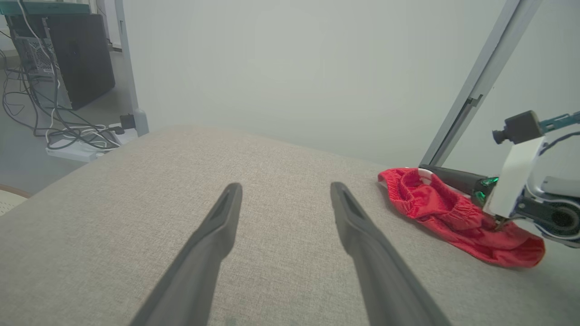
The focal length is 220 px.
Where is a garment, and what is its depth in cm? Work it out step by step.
Location: (433, 204)
Endpoints: (445, 240), (470, 200)
Apparent size = sqrt((470 - 445)^2 + (240 - 200)^2) = 47 px
Actual size ≈ 5.5 cm
Depth = focal length * actual size / apparent size = 220 * 5.5 / 47 = 25.7 cm
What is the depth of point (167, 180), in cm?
28.3
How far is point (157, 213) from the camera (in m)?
0.235
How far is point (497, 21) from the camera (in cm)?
50.0
